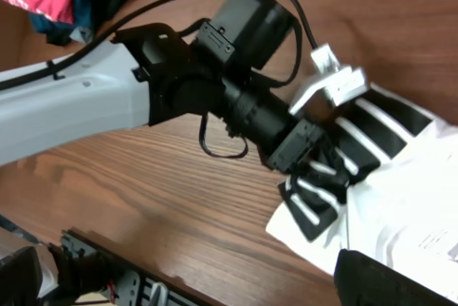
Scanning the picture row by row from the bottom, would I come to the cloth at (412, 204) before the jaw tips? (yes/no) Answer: No
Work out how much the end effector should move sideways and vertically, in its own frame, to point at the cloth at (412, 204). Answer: 22.6 centimeters right, 11.2 centimeters down
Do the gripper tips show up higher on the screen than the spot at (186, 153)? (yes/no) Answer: No
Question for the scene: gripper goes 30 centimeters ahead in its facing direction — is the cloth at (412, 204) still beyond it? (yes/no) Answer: No
